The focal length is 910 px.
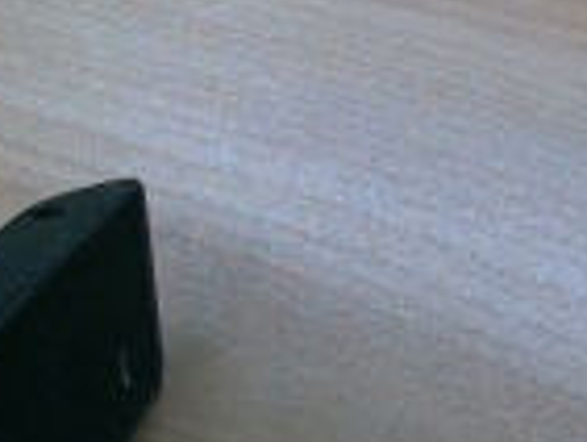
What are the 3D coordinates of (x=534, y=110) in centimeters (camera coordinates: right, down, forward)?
(3.2, -1.4, 11.5)

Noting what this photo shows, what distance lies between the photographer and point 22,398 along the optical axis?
7.0 cm

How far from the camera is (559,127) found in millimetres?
113

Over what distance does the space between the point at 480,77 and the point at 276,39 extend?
0.093 feet

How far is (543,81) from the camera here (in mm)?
116

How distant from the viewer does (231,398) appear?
10.6cm

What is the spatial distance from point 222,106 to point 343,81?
1.6cm

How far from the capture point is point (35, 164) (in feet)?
0.402

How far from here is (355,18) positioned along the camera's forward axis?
0.409 ft

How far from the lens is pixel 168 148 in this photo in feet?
0.396

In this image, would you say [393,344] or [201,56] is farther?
[201,56]

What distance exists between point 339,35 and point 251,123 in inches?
0.69

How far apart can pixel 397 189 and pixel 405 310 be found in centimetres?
1.6

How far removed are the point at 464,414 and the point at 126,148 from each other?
0.180ft

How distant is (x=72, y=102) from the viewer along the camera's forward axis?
4.95 inches

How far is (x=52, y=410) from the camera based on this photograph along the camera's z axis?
7.4 cm

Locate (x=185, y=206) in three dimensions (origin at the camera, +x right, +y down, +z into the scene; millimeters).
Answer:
(-13, -2, 117)

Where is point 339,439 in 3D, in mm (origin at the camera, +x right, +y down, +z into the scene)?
(5, 24, 102)

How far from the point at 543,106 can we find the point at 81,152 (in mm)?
60

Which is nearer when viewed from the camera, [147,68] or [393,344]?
[393,344]
